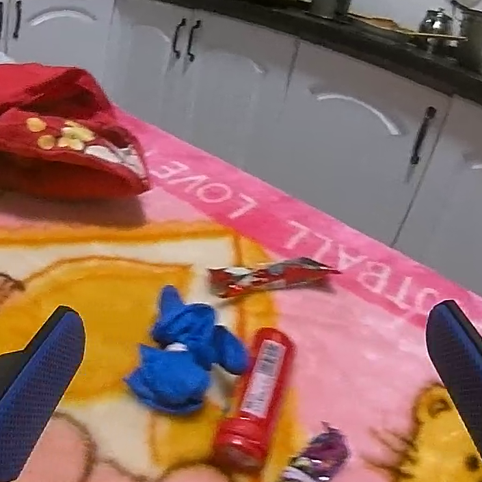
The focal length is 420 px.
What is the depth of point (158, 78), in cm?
132.8
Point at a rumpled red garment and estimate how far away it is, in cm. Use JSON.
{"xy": [32, 136], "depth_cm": 31.1}
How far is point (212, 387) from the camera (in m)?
0.24
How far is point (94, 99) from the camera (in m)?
0.40
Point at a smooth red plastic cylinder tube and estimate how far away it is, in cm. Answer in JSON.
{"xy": [254, 399], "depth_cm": 20.8}
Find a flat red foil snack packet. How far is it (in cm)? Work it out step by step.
Location: (271, 276)
Edge pixels: (209, 286), (335, 268)
Span in pixels = √((335 - 209)² + (286 - 268)²) = 127 px
Actual span ≈ 10.6 cm
Depth = focal length · actual span / span in pixels = 420 · 10.6 / 127 = 35.1 cm
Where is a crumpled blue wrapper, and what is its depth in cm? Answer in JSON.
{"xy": [182, 359], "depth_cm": 22.3}
